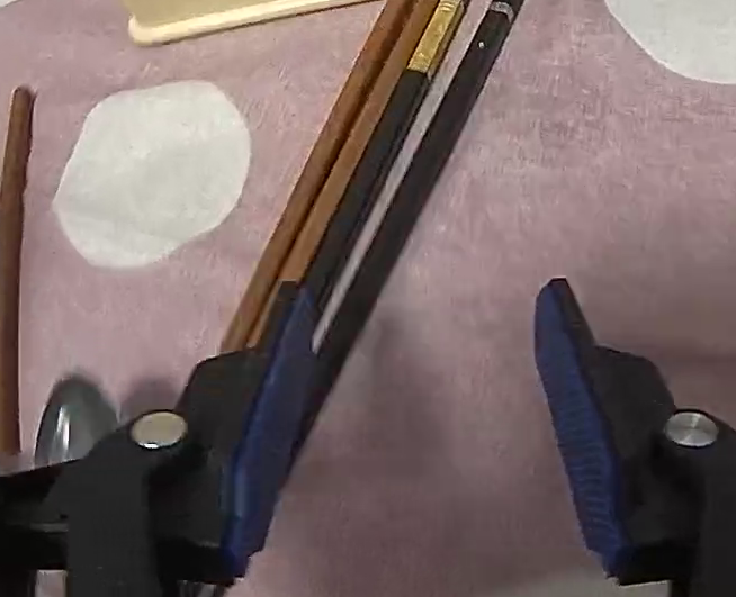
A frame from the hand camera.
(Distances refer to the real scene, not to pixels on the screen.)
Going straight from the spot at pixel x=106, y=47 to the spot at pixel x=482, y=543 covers 21.4 cm.
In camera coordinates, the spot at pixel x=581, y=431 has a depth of 9.0 cm.
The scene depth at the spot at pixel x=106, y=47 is 23.8 cm.
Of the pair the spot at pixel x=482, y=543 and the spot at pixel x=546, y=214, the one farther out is the spot at pixel x=546, y=214.
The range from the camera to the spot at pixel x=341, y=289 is 17.0 cm.
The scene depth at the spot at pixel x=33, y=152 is 22.2 cm.
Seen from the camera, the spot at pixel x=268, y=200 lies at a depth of 18.8 cm.
